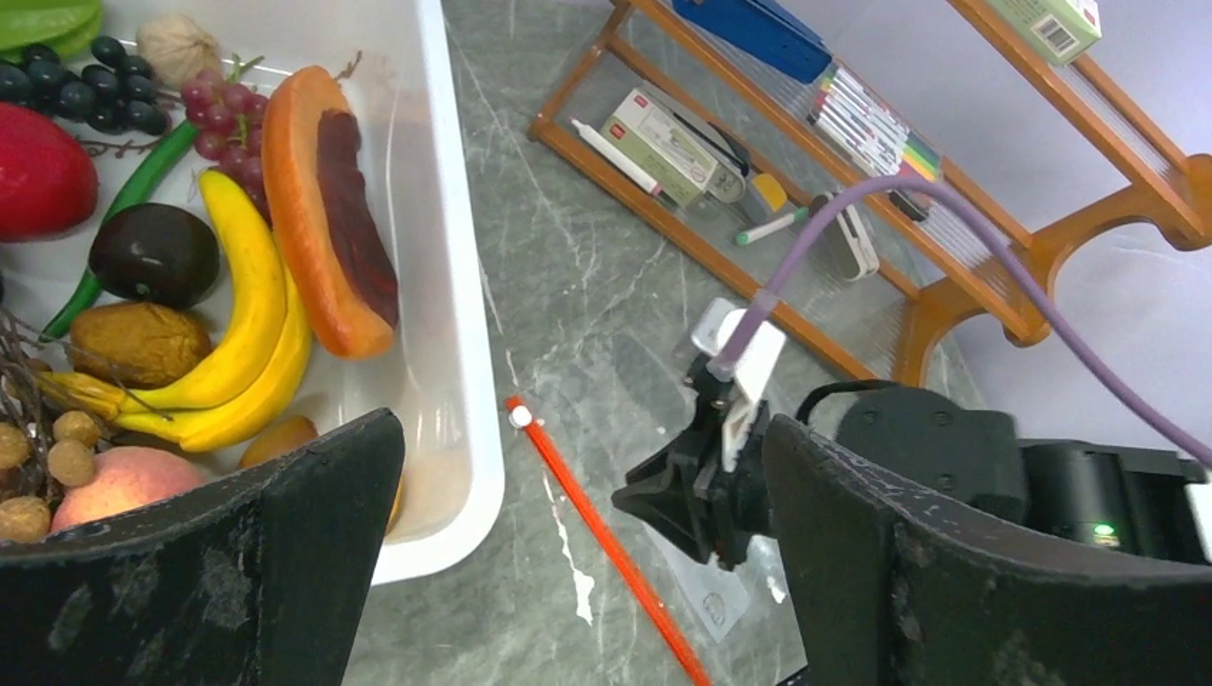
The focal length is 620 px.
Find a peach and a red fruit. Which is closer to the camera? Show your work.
Peach: at (145, 475), depth ≈ 30.1 cm
Red fruit: at (47, 172), depth ≈ 33.2 cm
Comparison: 30.1 < 33.2
Closer to the camera: peach
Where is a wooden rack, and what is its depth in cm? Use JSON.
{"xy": [1164, 199], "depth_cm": 47.2}
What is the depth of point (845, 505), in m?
0.095
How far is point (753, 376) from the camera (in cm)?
30.4
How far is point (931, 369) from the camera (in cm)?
75.0
